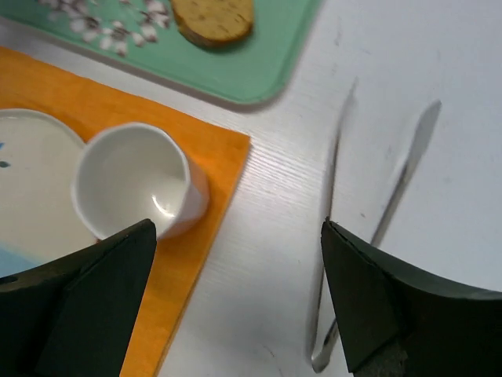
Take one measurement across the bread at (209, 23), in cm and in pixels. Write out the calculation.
True span ~ 7.9 cm
Edge pixels: (177, 23), (252, 23)
Span in pixels = 252 - 177 = 75 px
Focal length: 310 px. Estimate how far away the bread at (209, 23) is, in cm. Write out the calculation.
Depth = focal length * true span / span in pixels = 310 * 7.9 / 75 = 32.7 cm
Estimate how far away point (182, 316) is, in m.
0.30
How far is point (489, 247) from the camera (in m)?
0.29
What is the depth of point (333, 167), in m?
0.31
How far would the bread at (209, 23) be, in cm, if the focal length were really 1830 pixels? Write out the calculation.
Depth = focal length * true span / span in pixels = 1830 * 7.9 / 75 = 192.8 cm
